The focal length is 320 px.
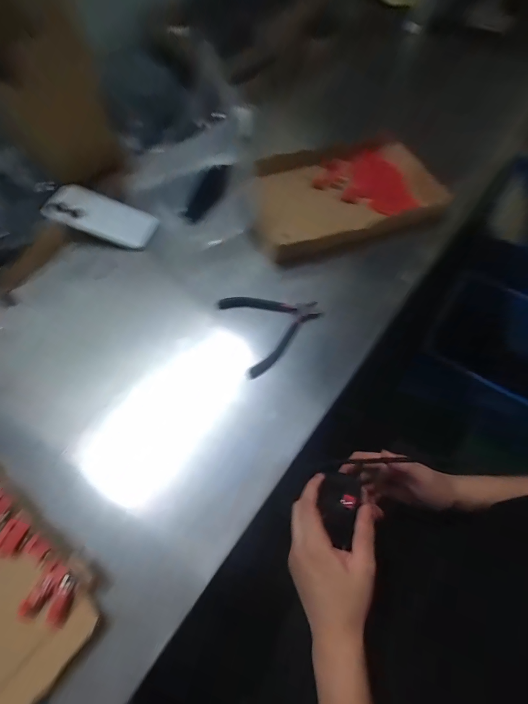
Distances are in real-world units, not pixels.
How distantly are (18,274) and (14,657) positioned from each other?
51.2 centimetres

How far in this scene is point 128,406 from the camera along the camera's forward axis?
0.569 meters

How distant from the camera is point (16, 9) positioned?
0.435 m

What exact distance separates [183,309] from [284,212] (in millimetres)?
259

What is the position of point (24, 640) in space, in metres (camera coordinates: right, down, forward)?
(-0.283, 0.340, 0.341)

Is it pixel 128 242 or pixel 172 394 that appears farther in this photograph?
pixel 172 394

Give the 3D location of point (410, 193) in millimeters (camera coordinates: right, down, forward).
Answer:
(266, -287, 621)

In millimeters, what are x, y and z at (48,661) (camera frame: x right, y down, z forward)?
(-255, 365, 340)

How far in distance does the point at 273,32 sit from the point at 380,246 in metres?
0.857

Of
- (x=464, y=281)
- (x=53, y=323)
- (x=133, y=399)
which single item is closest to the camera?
(x=53, y=323)

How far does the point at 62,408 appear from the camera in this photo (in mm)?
518

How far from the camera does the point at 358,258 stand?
0.520 meters

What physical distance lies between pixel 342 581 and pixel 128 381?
45.3cm

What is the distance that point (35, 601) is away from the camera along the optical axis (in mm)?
286

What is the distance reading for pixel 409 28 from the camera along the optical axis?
3.270 ft

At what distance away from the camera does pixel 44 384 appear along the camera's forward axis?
1.656 ft

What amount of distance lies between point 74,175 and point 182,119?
0.791 feet

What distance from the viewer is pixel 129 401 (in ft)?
1.869

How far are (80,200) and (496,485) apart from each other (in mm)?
744

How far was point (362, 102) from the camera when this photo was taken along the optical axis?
103.1 cm

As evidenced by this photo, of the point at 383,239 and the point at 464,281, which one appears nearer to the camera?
the point at 383,239

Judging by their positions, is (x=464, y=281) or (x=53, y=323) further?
(x=464, y=281)

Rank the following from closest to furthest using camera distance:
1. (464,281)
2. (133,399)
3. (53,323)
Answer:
(53,323) → (133,399) → (464,281)
